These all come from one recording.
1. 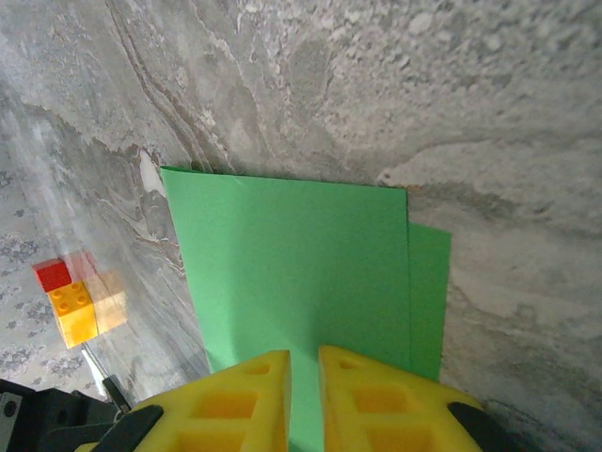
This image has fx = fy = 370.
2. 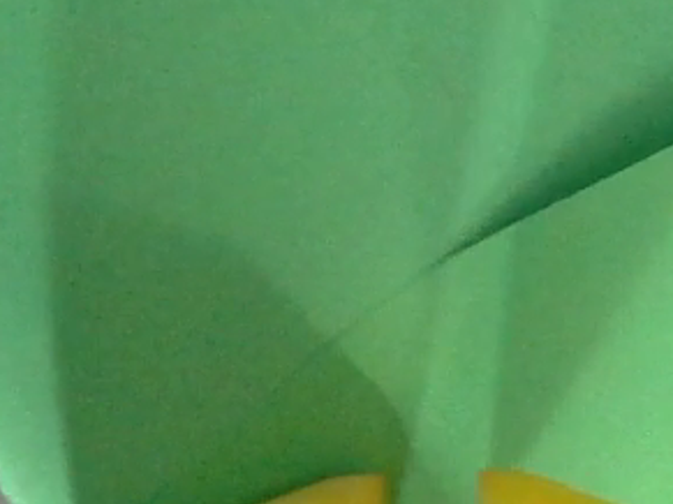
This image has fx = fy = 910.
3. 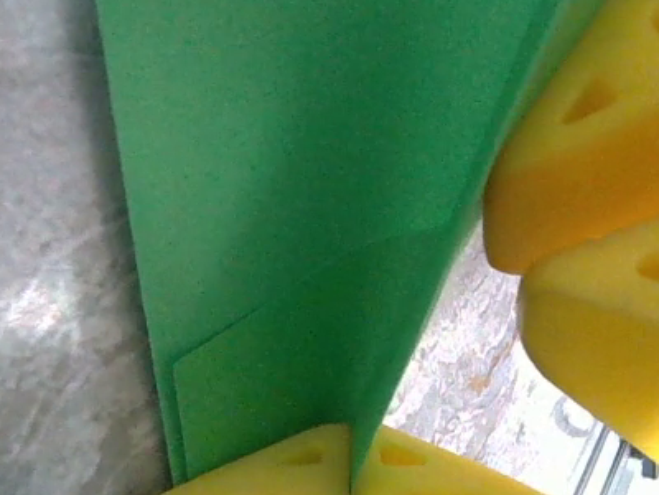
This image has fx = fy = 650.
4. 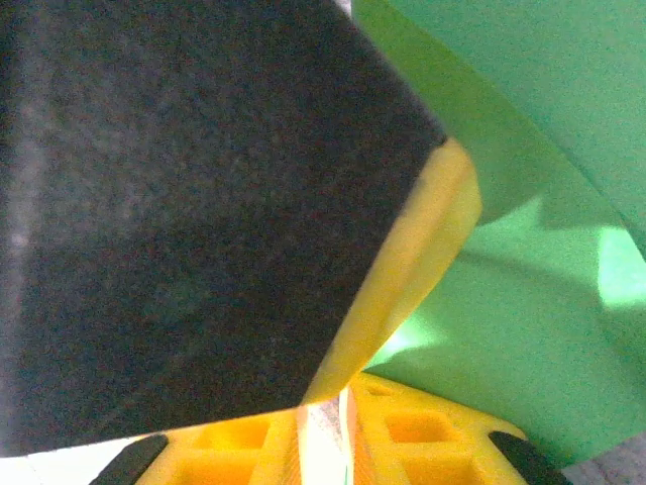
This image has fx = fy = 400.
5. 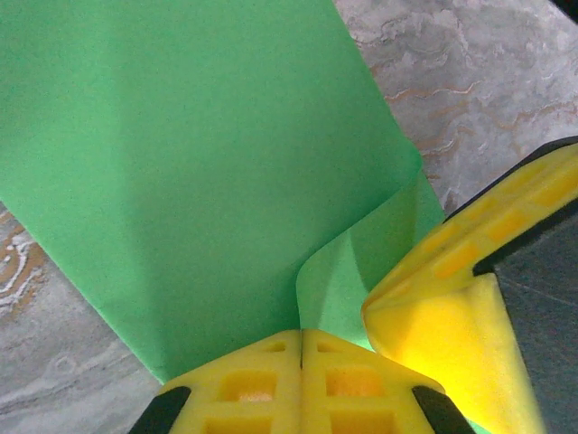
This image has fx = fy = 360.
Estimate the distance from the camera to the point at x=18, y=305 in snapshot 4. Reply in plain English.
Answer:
3.3 centimetres or so.
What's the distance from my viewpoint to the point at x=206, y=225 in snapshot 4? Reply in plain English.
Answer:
3.3 centimetres.
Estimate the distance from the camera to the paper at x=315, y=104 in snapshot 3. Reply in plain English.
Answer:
Estimated at 8.0 centimetres.
